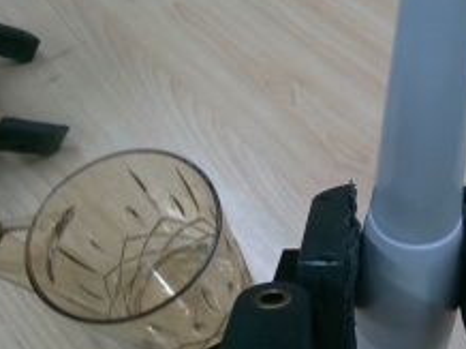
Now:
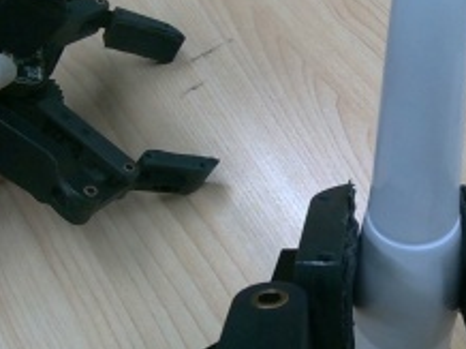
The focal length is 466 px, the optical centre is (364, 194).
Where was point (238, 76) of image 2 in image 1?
[90, 68]
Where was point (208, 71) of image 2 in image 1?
[65, 66]
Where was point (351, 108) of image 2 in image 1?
[182, 86]
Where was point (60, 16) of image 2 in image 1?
out of view
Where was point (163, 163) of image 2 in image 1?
[19, 127]
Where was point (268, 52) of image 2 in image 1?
[115, 50]
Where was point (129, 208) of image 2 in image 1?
out of view
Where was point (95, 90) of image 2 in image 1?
out of view
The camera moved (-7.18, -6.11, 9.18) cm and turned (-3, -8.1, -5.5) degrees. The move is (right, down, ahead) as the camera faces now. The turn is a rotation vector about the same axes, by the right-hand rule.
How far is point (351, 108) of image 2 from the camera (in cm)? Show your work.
In image 1: (182, 86)
Lens distortion: small
With the camera's turn undone = (182, 86) rotated by (3, 8.1, 5.5) degrees = (264, 52)
Shift in x = 264 - 351 = -87 px
Pixels from centre = 264 - 364 = -100 px
Depth = (focal length × move right - pixels from centre × move ahead) / shift = (466 × (-7.18) - (-100) × 9.18) / (-87) = (-3345.88 - (-918)) / (-87) = -2427.88 / (-87) = 27.9 cm
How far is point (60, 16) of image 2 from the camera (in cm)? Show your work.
In image 1: out of view, so can't triangulate
Estimated depth ≈ 17.9 cm
